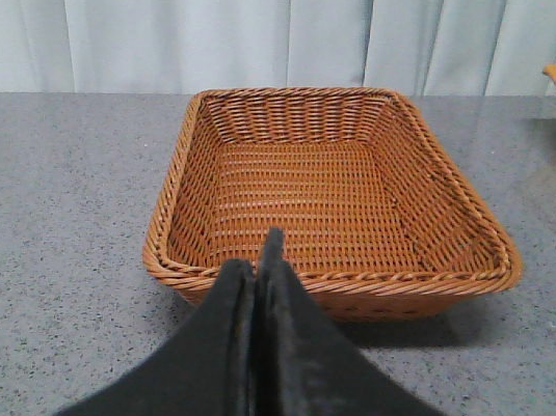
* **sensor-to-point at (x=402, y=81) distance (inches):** 30.1
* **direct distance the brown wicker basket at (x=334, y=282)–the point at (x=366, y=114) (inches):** 12.9
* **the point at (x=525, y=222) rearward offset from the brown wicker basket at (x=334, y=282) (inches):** 7.2
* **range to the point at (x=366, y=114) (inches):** 23.2
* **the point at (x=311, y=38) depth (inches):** 28.3
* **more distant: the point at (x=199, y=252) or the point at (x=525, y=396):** point at (x=199, y=252)
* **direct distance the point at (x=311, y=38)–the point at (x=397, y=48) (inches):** 4.9
